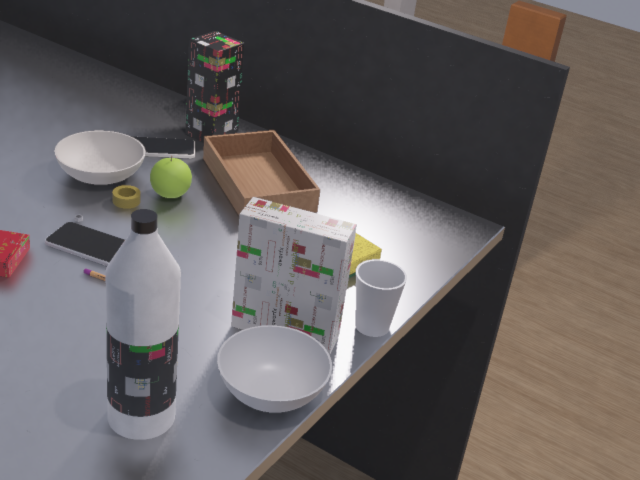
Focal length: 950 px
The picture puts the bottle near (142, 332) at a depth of 1.12 m.
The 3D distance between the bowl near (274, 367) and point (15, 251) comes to 0.46 m.
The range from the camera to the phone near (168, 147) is 1.86 m.
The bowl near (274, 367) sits 1.35 m from the camera.
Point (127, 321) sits 1.11 m from the camera.
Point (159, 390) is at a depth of 1.18 m.
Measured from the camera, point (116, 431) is 1.22 m away.
